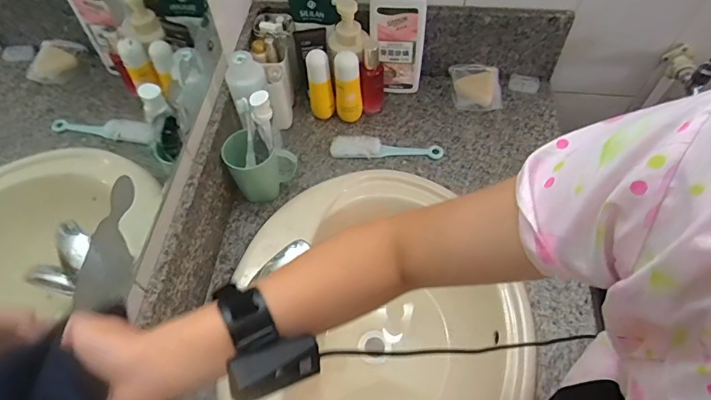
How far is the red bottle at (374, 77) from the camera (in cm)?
84.9
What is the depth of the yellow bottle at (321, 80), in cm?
84.5
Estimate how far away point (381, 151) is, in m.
0.833
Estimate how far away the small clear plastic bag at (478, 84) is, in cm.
90.9
